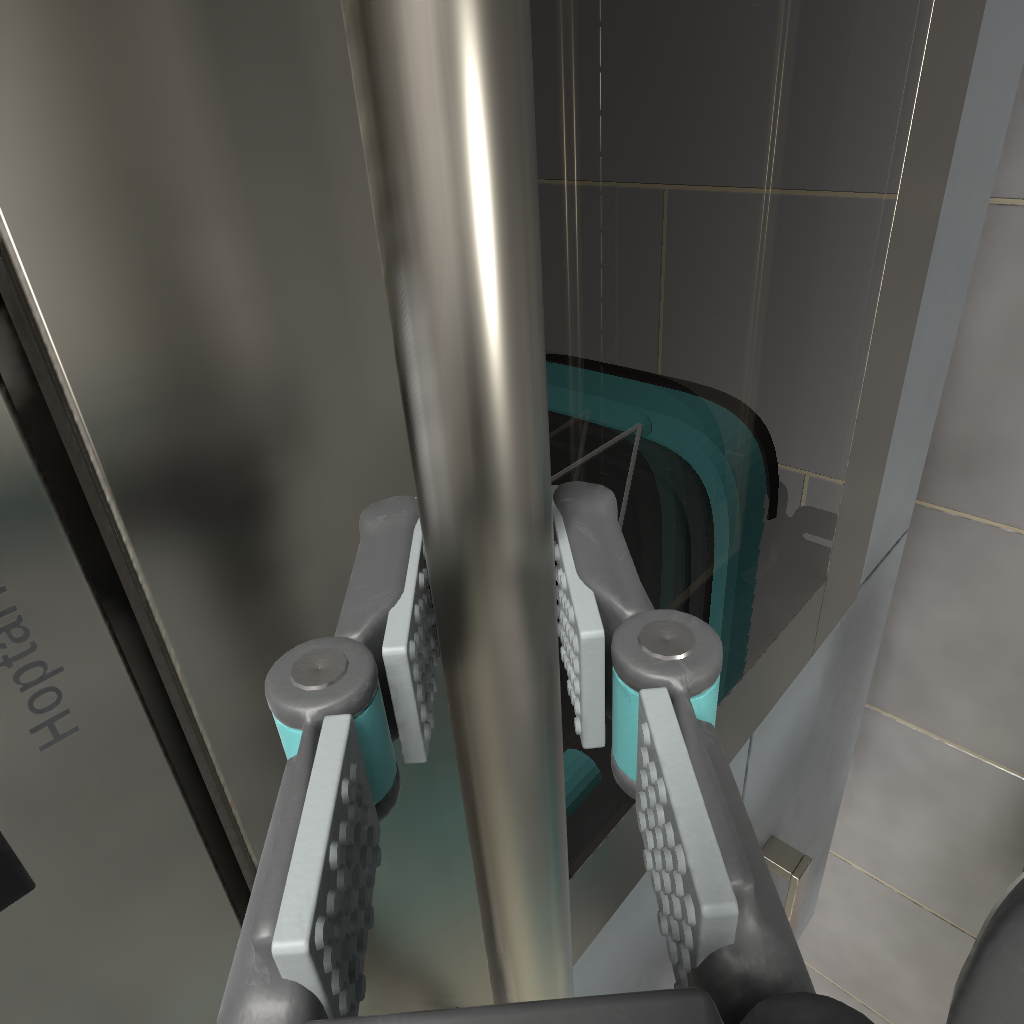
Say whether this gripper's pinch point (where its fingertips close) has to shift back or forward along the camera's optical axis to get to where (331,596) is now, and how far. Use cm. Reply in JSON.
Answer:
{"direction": "forward", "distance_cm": 3.5}

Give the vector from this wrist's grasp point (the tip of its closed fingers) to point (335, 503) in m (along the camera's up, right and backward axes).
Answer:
(0.016, -0.035, -0.028)

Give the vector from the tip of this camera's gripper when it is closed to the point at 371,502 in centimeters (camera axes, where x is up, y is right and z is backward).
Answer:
(1.6, -2.9, -3.5)

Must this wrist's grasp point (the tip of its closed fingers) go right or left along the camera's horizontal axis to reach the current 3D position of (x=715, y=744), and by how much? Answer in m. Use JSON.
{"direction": "right", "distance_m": 0.030}

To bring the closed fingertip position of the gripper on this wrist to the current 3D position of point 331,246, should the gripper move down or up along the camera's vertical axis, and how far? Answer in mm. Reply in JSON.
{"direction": "up", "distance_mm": 65}

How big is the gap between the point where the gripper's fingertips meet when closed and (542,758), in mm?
35

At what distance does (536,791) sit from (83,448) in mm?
102

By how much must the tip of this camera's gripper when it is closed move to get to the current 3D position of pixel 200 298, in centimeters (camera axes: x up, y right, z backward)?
(5.0, -5.0, 0.8)

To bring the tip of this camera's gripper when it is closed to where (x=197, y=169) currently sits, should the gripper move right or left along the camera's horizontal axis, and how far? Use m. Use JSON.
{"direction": "left", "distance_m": 0.048}

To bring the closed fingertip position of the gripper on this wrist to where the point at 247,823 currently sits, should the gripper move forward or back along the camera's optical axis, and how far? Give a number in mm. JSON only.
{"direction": "forward", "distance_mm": 37}

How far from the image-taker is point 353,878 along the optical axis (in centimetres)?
8.9

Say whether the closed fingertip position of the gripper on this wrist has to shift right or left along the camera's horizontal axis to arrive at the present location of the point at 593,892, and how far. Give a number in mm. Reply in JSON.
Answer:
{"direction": "right", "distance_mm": 42}

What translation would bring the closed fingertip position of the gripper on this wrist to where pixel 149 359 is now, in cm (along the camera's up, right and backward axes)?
(3.9, -5.7, 1.1)

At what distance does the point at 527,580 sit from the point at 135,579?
7.4 centimetres

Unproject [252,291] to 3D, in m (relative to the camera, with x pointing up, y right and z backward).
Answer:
(0.040, -0.047, -0.134)

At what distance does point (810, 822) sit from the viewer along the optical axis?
0.756m

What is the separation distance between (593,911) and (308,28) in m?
0.366

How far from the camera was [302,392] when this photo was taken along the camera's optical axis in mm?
148

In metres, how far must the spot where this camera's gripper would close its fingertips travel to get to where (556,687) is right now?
0.022

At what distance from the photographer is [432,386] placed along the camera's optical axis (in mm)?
102
